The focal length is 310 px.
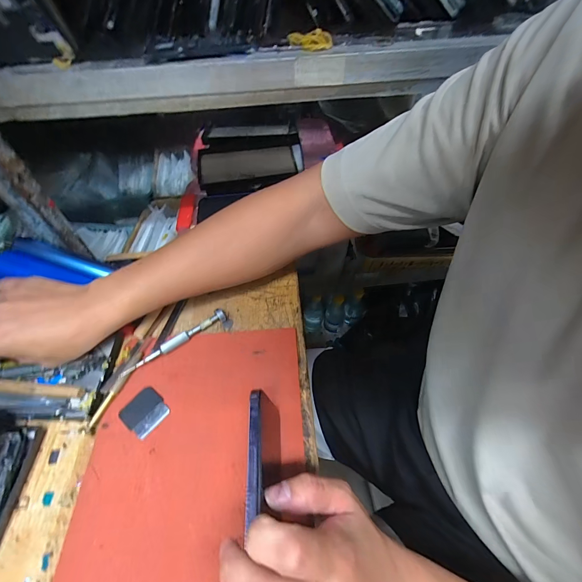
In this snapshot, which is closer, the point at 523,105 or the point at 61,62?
the point at 523,105

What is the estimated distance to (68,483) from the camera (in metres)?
0.284

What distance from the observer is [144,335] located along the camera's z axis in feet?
1.210

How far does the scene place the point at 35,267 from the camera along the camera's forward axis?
355 mm

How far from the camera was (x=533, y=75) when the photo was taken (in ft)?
0.630

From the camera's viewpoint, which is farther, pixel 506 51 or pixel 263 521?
pixel 506 51

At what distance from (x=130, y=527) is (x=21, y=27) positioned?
43.5 centimetres

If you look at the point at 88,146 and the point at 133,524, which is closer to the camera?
the point at 133,524

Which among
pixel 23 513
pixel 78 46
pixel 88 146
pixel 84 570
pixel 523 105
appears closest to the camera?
pixel 523 105

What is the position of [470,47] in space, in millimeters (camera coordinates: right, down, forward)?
(165, -223, 282)

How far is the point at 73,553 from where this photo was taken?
0.826 feet

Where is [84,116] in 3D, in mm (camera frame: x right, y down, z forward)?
(-206, -175, 308)

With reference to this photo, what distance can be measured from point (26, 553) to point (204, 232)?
1.025 feet

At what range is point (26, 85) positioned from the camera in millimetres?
284

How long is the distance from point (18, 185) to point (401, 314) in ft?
2.599

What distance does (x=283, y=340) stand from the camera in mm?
363

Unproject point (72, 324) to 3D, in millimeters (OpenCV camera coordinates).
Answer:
(-212, 33, 299)

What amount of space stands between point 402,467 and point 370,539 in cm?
23.1

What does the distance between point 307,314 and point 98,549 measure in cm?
74.9

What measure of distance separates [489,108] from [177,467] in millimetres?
385

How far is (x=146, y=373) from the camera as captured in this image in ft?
1.101

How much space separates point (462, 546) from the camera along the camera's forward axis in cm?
32.9

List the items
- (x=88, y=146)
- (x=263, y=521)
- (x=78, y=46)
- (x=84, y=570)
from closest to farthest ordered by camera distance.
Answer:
(x=263, y=521), (x=84, y=570), (x=78, y=46), (x=88, y=146)
